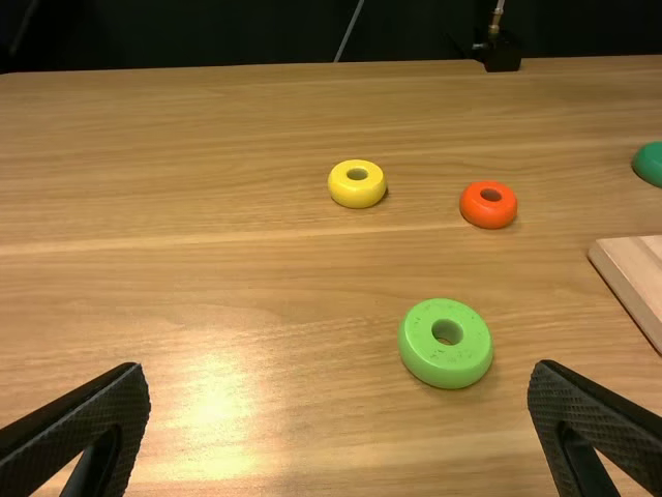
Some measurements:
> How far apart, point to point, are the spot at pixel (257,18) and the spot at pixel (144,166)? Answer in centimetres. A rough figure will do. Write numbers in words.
Twenty-eight centimetres.
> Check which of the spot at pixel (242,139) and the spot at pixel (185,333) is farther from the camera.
The spot at pixel (242,139).
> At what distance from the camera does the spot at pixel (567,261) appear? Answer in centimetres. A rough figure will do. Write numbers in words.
Twenty-nine centimetres.
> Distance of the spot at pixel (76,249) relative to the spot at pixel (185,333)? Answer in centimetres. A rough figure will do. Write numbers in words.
Thirteen centimetres.
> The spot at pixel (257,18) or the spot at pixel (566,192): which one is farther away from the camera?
The spot at pixel (257,18).
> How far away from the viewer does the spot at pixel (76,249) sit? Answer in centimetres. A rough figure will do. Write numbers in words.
Thirty centimetres.
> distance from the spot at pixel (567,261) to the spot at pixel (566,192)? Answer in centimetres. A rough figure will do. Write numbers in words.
Nine centimetres.
